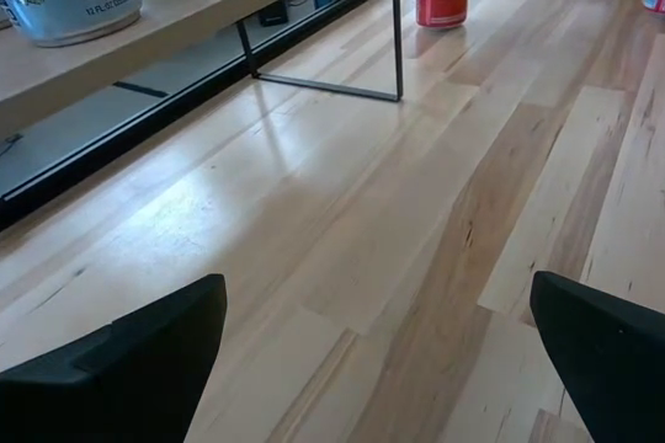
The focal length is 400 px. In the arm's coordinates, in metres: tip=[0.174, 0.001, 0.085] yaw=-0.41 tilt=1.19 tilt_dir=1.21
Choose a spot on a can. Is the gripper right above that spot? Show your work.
Can: pixel (57, 22)
Spot straight below the gripper: (392, 436)
Gap right in the picture ≈ -0.128 m
Gap up in the picture ≈ 0.116 m
Picture right, in the arm's axes = (cos(yaw), sin(yaw)) = (cos(-0.41), sin(-0.41)) = (0.917, -0.399)
Picture up, in the arm's axes = (-sin(yaw), cos(yaw)) = (0.399, 0.917)
Move = gap right × picture right + gap up × picture up = -0.128 × (0.917, -0.399) + 0.116 × (0.399, 0.917) = (-0.071, 0.157) m
New position = tip + move = (0.174, 0.001) + (-0.071, 0.157) = (0.103, 0.158) m
Distance to move = √((-0.071)² + 0.157²) = 0.172 m
Lined up (within 0.02 m)? 0.172 ≥ 0.02, so no
